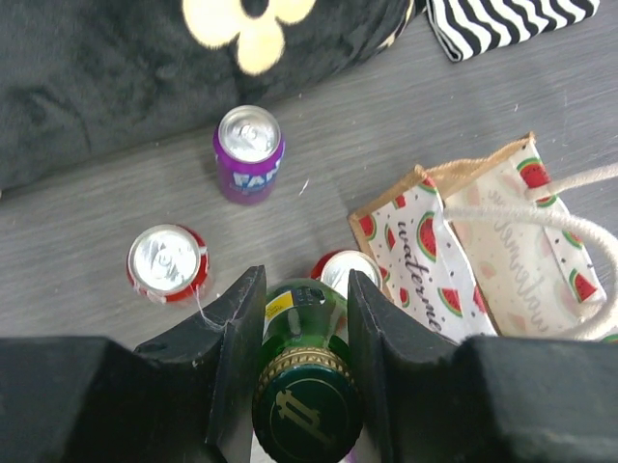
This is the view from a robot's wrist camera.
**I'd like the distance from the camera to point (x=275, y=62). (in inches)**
13in.

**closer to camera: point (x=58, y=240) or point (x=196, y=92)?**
Point (x=196, y=92).

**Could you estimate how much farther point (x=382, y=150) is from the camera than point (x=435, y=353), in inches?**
16in.

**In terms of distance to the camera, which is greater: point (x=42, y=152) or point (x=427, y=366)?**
Point (x=42, y=152).

